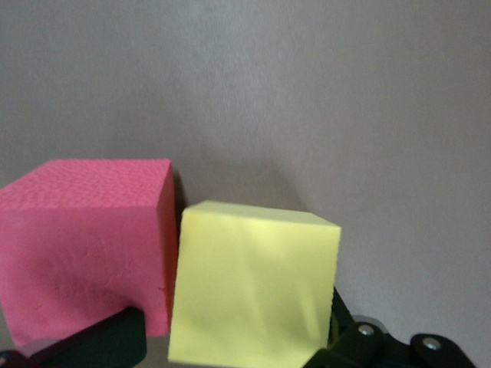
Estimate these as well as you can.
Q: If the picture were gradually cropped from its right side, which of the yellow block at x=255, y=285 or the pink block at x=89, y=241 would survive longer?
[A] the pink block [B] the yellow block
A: A
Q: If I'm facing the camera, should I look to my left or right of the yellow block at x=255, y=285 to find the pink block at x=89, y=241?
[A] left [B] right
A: B
